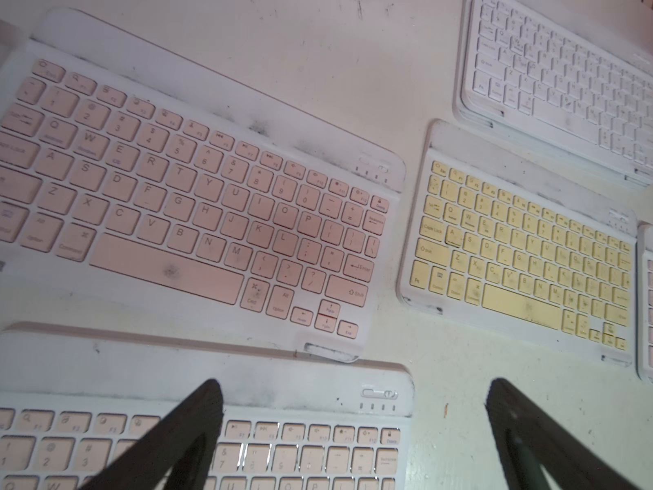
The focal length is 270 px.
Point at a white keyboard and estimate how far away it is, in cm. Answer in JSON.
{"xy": [128, 198], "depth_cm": 16.5}
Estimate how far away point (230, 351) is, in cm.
17.2
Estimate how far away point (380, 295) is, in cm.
20.6
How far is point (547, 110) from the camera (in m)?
0.259
